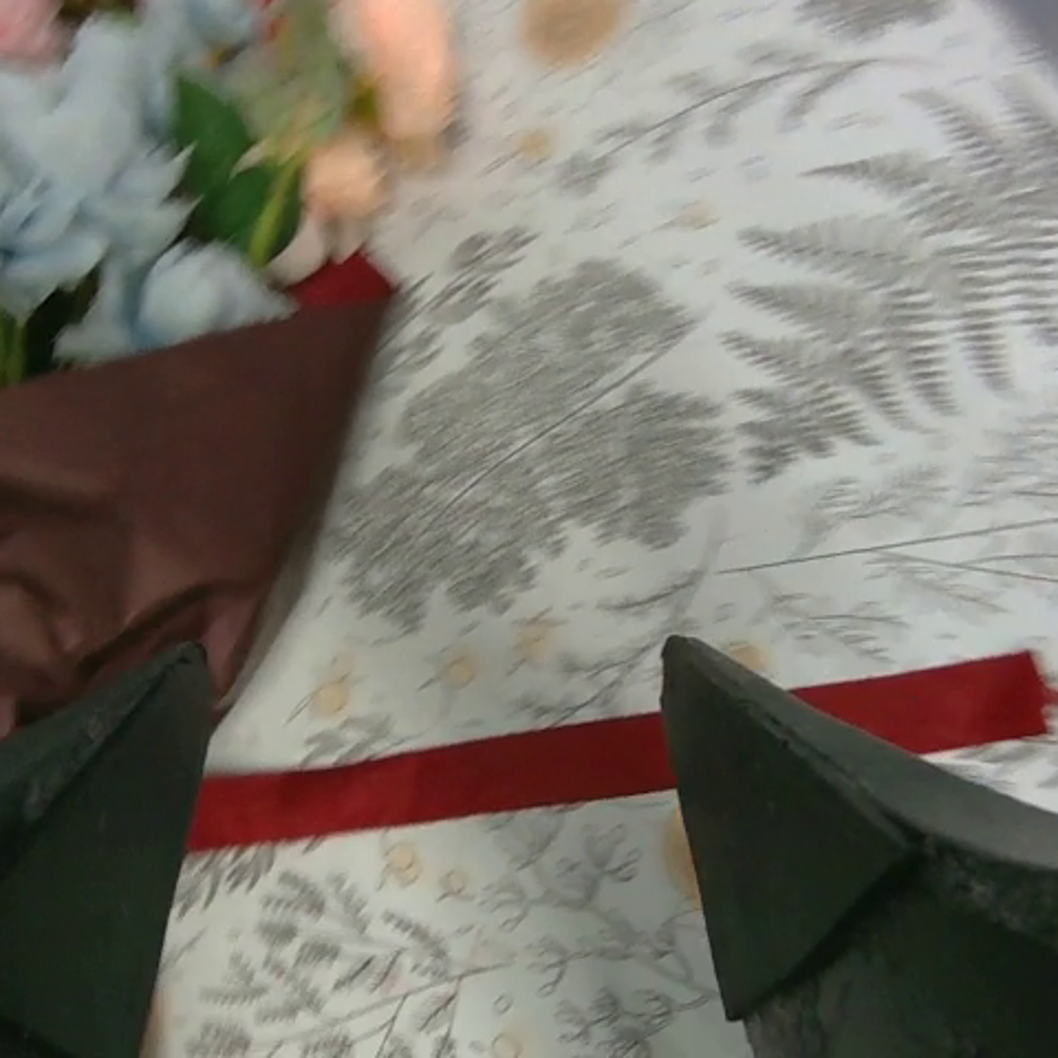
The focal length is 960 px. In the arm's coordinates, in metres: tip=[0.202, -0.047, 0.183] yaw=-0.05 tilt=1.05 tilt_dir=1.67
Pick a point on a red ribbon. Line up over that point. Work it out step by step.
Red ribbon: pixel (970, 704)
Going straight down, the gripper lands at: (571, 674)
Offset right in the picture ≈ 0.123 m
Offset up in the picture ≈ -0.011 m
Picture right, in the arm's axes = (cos(yaw), sin(yaw)) = (cos(-0.05), sin(-0.05)) = (0.999, -0.050)
Picture up, in the arm's axes = (-sin(yaw), cos(yaw)) = (0.050, 0.999)
Move = offset right · picture right + offset up · picture up = 0.123 · (0.999, -0.050) + (-0.011) · (0.050, 0.999) = (0.122, -0.017) m
Goal = tip + move = (0.202, -0.047) + (0.122, -0.017) = (0.324, -0.064) m
Length of the move = √(0.122² + (-0.017)²) = 0.123 m
Lined up to begin with (within 0.02 m)? 0.123 ≥ 0.02, so no
